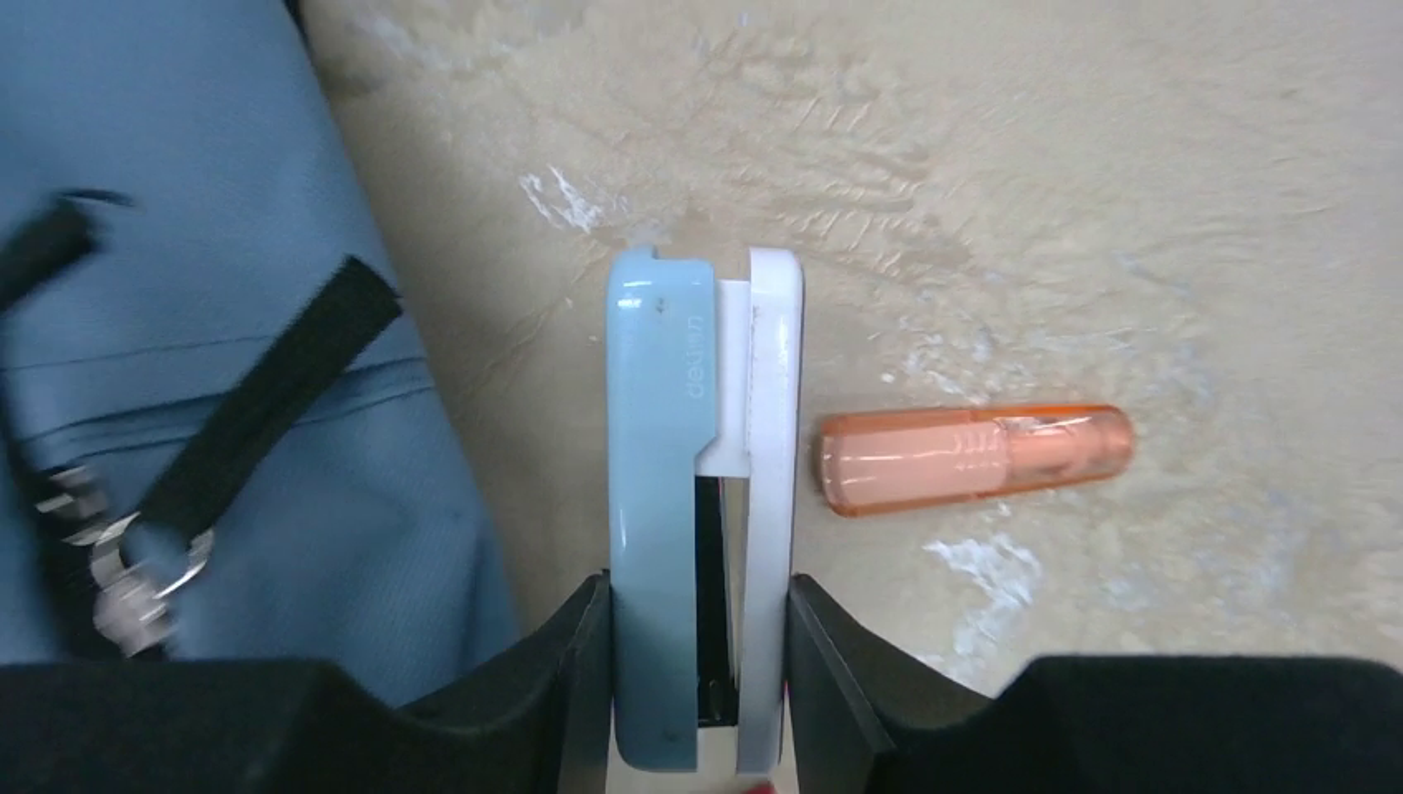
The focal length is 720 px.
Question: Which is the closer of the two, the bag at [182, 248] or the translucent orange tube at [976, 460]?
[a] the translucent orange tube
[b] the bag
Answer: b

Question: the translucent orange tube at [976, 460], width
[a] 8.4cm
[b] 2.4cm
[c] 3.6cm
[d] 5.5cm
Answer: b

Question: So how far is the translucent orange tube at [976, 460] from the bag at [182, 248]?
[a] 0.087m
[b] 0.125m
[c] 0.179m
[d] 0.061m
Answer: c

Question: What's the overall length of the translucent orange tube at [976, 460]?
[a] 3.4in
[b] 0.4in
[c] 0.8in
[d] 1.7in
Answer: a

